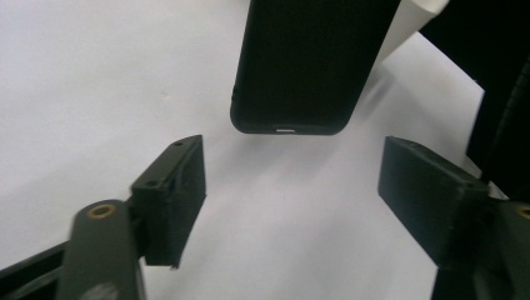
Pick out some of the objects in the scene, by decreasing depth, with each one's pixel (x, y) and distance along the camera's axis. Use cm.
white cylindrical object: [411, 15], 22.2 cm
black object: [305, 65], 14.0 cm
black object: [479, 244], 8.5 cm
black object: [99, 260], 6.4 cm

